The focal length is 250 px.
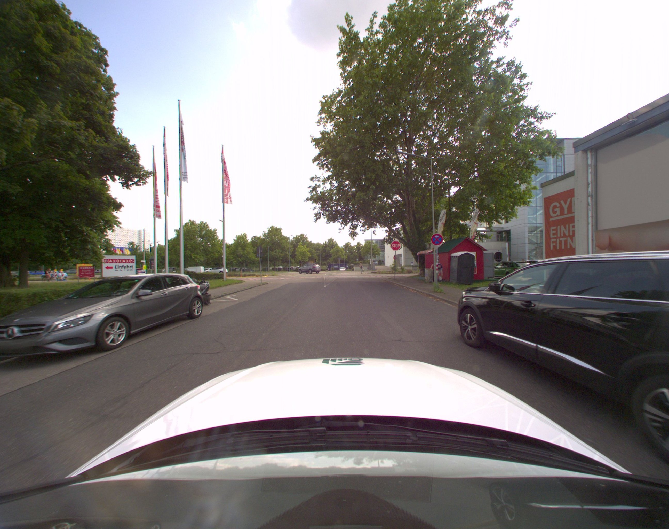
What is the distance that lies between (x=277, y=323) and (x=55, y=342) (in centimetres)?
392

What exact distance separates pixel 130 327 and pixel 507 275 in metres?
7.28

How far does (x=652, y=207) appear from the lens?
9.44 meters

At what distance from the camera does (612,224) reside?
1081 cm

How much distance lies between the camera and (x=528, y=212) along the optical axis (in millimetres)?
53758

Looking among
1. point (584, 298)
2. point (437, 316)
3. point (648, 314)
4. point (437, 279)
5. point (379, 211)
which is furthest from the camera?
point (379, 211)

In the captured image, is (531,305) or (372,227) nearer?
(531,305)

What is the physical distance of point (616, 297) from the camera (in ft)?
7.63

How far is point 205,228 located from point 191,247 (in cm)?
712

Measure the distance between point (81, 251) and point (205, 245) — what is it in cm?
5962

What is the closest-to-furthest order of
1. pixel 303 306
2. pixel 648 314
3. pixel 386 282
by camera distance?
1. pixel 648 314
2. pixel 303 306
3. pixel 386 282

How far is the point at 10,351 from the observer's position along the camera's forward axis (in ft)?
13.6

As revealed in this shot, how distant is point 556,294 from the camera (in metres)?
2.98

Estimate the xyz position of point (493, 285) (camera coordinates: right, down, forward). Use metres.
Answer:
(2.49, 0.35, 4.03)

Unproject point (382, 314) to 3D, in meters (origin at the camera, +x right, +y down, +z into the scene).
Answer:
(1.31, 1.51, 7.50)

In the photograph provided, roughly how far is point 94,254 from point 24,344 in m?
19.7

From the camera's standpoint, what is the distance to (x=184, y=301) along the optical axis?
23.2ft

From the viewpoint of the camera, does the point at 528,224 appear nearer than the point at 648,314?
No

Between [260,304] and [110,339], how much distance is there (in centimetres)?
496

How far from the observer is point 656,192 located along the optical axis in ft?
30.5

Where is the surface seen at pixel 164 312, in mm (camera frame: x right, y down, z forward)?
(-4372, 1219, 6269)

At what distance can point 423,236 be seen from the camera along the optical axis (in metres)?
24.2

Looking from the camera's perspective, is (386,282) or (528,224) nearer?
(386,282)
